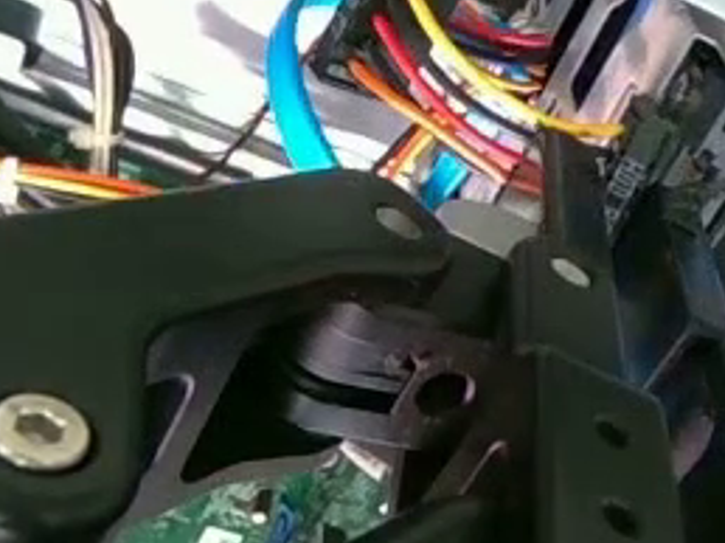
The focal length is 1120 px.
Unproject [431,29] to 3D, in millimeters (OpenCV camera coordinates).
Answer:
(12, -41, 190)

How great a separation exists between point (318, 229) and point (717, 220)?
8.7cm

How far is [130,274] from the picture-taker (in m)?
0.091

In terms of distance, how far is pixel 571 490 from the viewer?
0.082 meters

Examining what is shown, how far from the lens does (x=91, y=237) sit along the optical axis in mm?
93

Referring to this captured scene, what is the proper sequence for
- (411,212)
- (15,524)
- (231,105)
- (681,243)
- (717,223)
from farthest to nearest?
(231,105) > (717,223) > (681,243) > (411,212) > (15,524)

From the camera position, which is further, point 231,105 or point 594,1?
point 231,105

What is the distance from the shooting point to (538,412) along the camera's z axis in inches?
3.55

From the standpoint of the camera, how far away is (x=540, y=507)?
80mm

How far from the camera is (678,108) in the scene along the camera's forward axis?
0.551 ft

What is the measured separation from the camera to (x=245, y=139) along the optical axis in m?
0.334

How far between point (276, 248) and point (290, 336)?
1.1 centimetres

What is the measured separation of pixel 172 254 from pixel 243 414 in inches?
0.93

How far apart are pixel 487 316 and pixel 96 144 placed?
17.0 centimetres

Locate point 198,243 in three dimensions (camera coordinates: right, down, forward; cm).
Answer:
(-1.4, -0.2, 9.8)

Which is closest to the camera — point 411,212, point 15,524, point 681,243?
point 15,524

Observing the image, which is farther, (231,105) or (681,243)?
(231,105)

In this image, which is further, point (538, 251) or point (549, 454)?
point (538, 251)

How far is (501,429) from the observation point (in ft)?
0.315

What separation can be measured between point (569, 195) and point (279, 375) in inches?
1.82

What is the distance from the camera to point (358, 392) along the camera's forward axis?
4.47 inches

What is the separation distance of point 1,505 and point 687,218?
113mm

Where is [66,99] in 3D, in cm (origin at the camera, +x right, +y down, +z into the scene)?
(-8.2, -4.8, 32.7)
